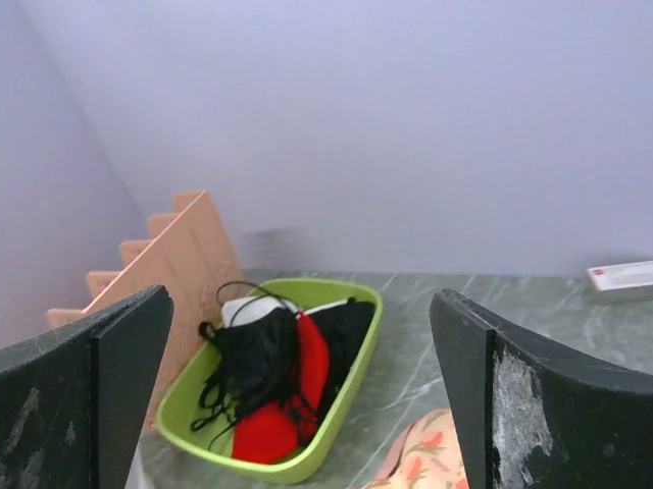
estimated depth of pixel column 139, row 259: 64.7 cm
closest to lens, pixel column 470, row 98 or pixel column 235, row 247: Pixel column 470, row 98
pixel column 514, row 340/pixel column 187, row 47 farther from lens: Pixel column 187, row 47
